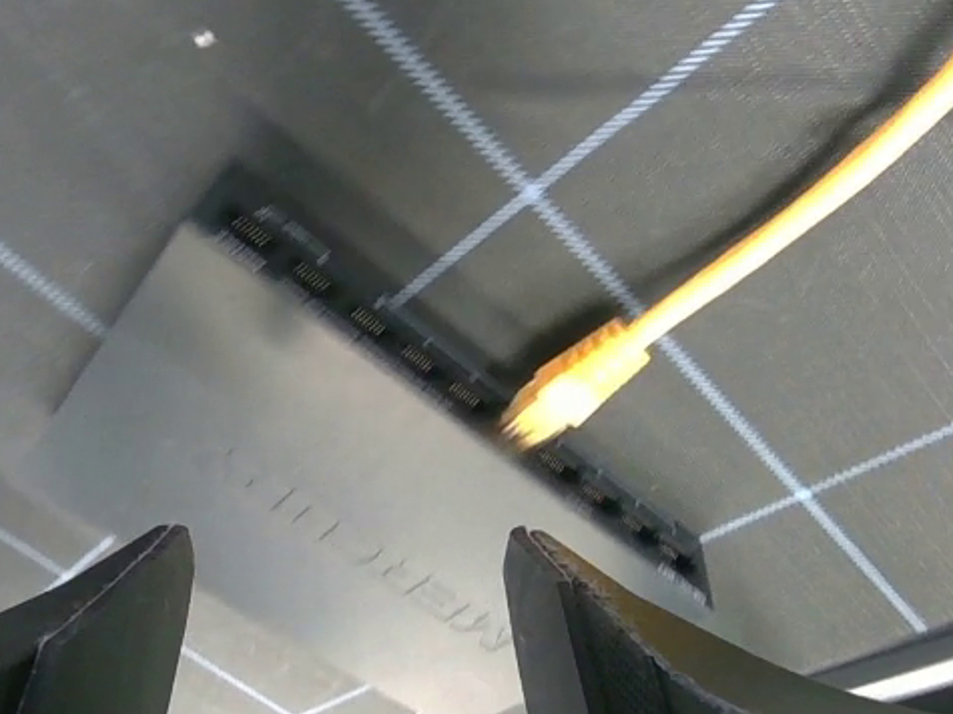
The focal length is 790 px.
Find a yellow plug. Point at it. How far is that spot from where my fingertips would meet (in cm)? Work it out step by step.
Where the fingertips would meet: at (345, 541), depth ≈ 14.9 cm
Yellow plug: at (572, 386), depth ≈ 17.3 cm
Ahead = object depth - fingertip depth = 17.3 - 14.9 = 2.4 cm
Right of the fingertips ≈ 5.0 cm
Down from the fingertips ≈ -3.1 cm
Straight-line distance = sqrt(ahead^2 + right^2 + down^2) = sqrt(2.4^2 + 5.0^2 + (-3.1)^2) = 6.4 cm
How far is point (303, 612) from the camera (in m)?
0.227
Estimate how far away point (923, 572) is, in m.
0.210
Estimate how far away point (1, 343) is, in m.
0.212
